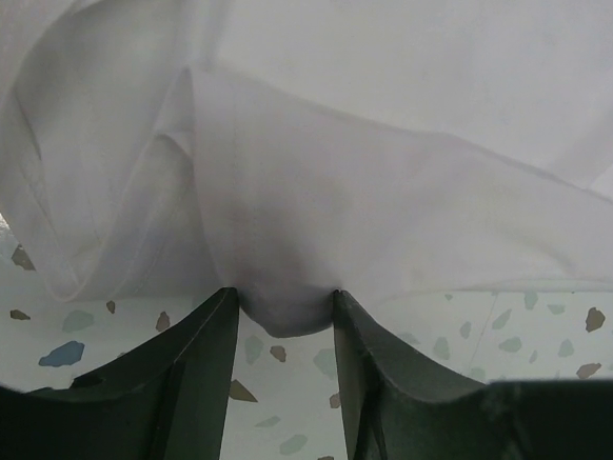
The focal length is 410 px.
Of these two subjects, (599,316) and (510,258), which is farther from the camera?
(599,316)

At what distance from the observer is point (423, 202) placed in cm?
17.7

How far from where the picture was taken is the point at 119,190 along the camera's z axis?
0.458ft

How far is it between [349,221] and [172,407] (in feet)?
0.37

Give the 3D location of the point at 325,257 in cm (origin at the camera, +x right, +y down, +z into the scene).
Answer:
(0.8, 1.1, 17.0)

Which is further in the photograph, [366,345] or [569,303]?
[569,303]

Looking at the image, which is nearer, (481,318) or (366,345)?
(366,345)

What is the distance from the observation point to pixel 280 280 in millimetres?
165

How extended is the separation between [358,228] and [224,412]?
0.09 m

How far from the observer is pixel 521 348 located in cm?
23.4

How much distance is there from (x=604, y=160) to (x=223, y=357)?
215 mm

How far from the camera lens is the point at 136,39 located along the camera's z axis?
0.422ft

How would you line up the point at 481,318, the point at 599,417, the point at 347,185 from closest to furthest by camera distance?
the point at 599,417 → the point at 347,185 → the point at 481,318

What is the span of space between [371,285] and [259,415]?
0.08 metres

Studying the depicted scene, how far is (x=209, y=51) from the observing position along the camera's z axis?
0.14 m

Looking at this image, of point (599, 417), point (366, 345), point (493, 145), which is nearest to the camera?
point (599, 417)

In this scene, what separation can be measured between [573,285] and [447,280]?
0.09 m

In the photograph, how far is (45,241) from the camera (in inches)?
5.43

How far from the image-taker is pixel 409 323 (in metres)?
0.20

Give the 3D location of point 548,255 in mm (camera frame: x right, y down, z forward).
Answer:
(124, 13, 209)

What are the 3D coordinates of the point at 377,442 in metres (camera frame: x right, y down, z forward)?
(0.011, 0.033, 0.062)

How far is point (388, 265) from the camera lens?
18.2cm

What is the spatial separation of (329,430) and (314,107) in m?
0.15
